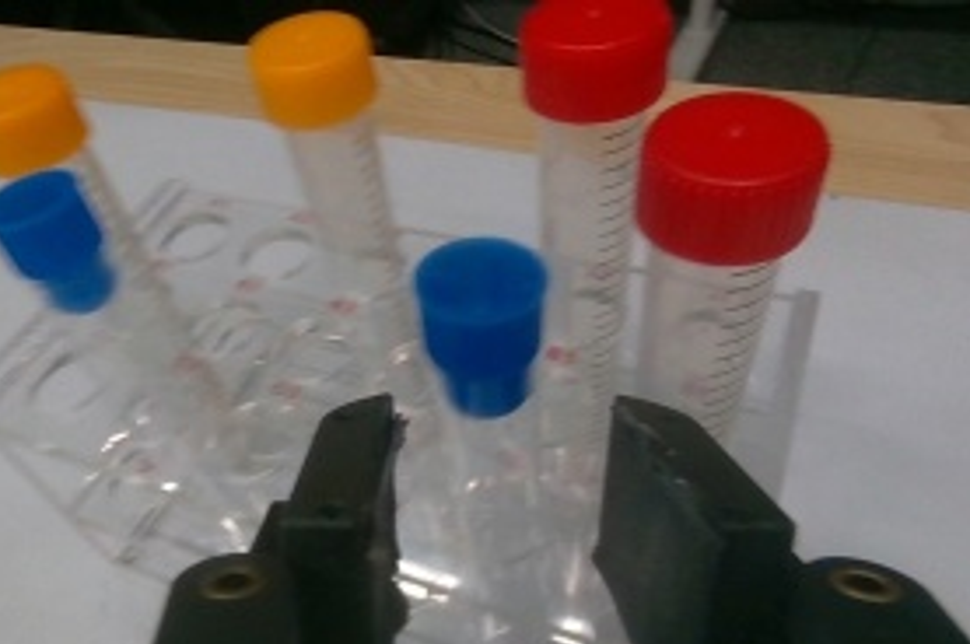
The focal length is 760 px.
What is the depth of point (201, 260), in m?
0.178
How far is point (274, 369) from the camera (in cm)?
15.4
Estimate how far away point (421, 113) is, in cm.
36.8
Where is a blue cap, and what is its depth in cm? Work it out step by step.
Position in the image: (481, 278)
Edges: (425, 327), (541, 327)
Span in pixels = 541 - 425 = 116 px
Actual span ≈ 1.4 cm
Depth = focal length * actual span / span in pixels = 760 * 1.4 / 116 = 9.2 cm
